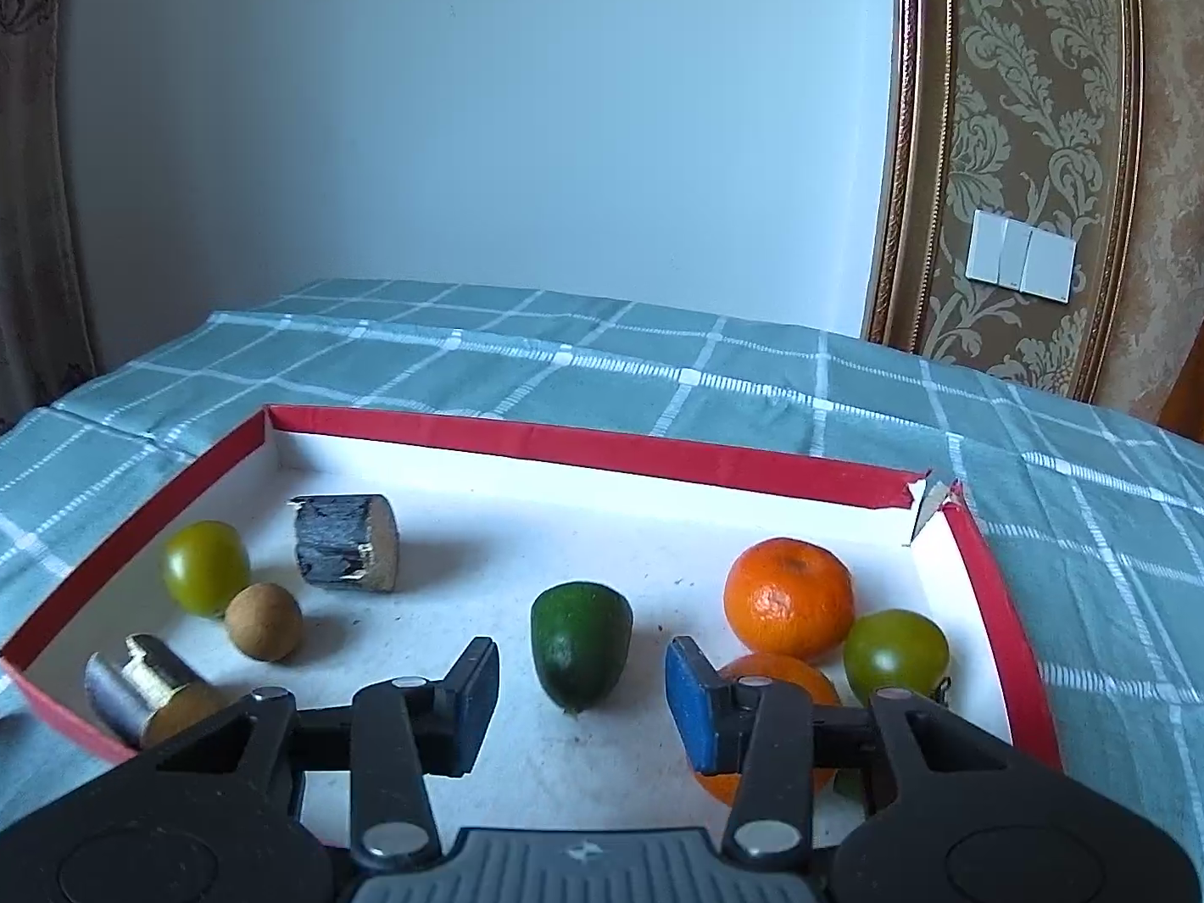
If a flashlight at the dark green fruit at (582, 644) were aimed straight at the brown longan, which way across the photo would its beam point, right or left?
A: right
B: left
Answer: B
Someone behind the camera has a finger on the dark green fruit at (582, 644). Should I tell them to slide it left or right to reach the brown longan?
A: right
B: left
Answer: B
